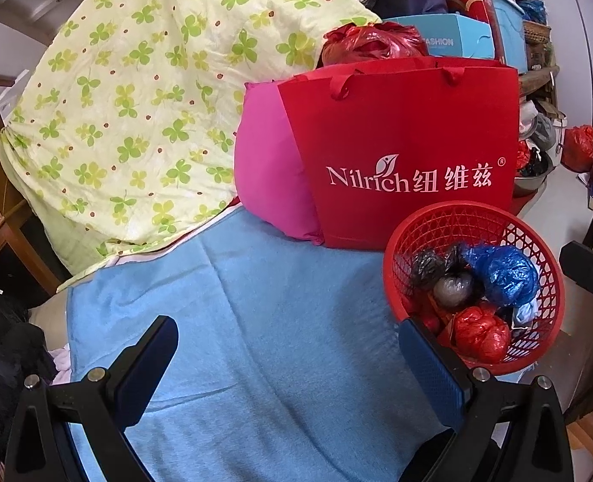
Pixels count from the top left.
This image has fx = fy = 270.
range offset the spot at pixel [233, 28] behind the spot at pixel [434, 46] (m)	0.125
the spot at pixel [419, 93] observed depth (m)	0.243
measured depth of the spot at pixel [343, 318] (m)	0.404
